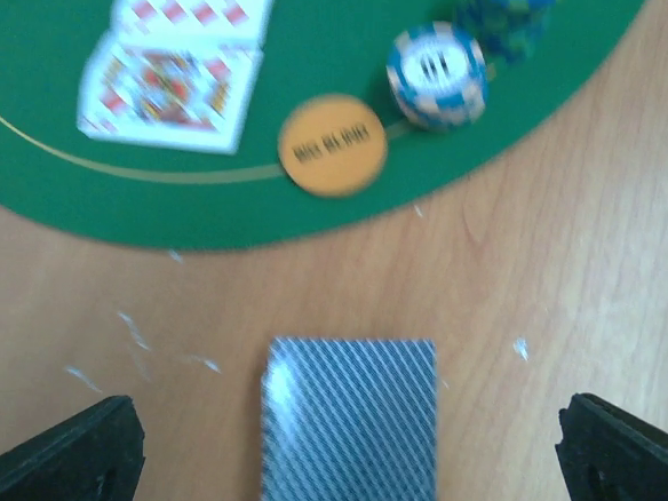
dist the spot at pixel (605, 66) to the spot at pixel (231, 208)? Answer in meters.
As the crow flies, the spot at pixel (605, 66) to the spot at pixel (231, 208) is 0.186 m.
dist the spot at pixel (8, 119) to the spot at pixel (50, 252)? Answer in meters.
As the crow flies, the spot at pixel (8, 119) to the spot at pixel (50, 252) is 0.084 m.
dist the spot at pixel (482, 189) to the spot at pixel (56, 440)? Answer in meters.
As the crow flies, the spot at pixel (482, 189) to the spot at pixel (56, 440) is 0.177 m.
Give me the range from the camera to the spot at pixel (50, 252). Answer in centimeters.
From where the picture was taken, the spot at pixel (50, 252) is about 21.8 cm away.
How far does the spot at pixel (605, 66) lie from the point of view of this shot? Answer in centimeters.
The distance between the lens and the spot at pixel (605, 66) is 20.6 cm.
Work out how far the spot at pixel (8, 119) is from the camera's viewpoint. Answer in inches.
From the lens, the spot at pixel (8, 119) is about 9.5 in away.
